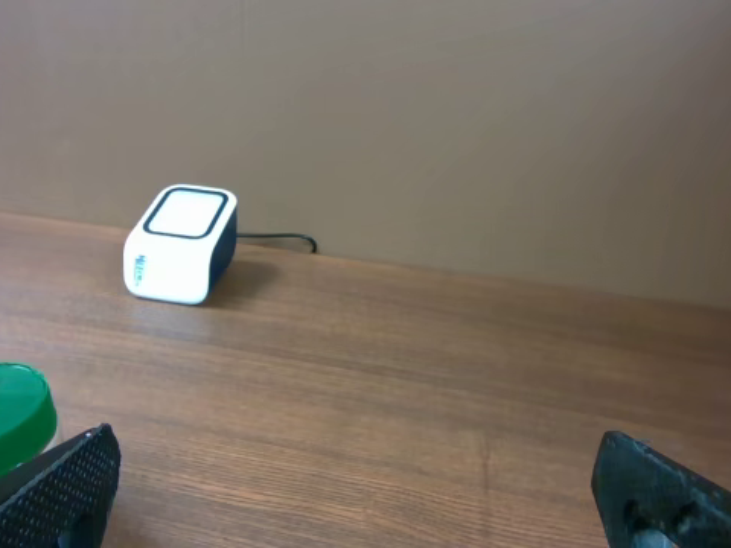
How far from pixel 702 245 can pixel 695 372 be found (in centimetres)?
18.9

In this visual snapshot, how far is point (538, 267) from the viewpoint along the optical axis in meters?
0.621

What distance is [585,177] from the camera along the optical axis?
0.566 meters

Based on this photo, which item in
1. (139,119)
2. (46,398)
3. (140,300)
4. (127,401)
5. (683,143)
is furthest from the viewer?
(139,119)

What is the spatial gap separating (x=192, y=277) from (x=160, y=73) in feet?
0.858

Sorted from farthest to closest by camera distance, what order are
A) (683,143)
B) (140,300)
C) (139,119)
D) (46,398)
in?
(139,119) → (683,143) → (140,300) → (46,398)

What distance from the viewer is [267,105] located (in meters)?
0.570

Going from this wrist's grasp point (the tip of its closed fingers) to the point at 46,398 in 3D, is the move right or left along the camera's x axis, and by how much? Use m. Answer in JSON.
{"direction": "left", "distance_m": 0.158}

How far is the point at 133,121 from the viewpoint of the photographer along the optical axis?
59.5cm

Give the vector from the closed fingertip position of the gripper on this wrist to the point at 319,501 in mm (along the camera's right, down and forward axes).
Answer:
(-26, 104, 204)

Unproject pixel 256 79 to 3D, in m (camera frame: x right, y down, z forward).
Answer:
(-0.124, -0.221, 0.558)

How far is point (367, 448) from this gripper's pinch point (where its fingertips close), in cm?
26.4

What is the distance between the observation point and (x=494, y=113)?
21.50 inches

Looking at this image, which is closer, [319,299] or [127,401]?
[127,401]

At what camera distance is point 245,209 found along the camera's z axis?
63.0 centimetres

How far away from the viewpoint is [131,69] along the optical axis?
1.862 ft

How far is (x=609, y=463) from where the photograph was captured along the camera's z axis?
8.9 centimetres

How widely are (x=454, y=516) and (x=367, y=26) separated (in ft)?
1.540

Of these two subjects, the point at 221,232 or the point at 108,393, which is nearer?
the point at 108,393

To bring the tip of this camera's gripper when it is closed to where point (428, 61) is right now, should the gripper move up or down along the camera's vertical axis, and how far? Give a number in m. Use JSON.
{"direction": "up", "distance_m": 0.263}

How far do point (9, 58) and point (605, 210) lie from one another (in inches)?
28.73

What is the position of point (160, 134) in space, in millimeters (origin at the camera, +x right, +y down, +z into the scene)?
(-251, -171, 598)

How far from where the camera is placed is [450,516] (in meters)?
0.299

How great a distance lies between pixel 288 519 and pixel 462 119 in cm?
44.1

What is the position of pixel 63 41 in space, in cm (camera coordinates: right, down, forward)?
(-35.2, -27.0, 56.2)

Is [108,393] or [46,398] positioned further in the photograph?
[108,393]

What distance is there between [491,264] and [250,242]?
0.311m
